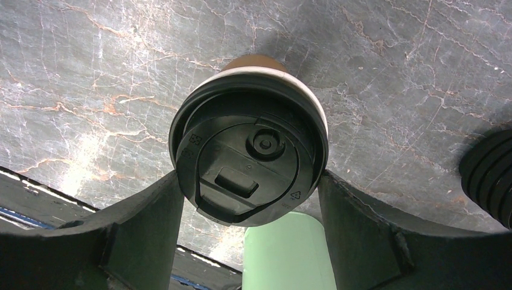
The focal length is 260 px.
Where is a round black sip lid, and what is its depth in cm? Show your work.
Location: (247, 135)
Endpoints: (176, 170), (324, 125)
Apparent span = √((324 - 176)² + (170 - 125)²) = 155 px
Physical span ≈ 7.9 cm
Distance = focal length × physical span / apparent span = 260 × 7.9 / 155 = 13.3 cm
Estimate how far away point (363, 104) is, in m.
0.237
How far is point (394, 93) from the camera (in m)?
0.231
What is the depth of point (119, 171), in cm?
28.0
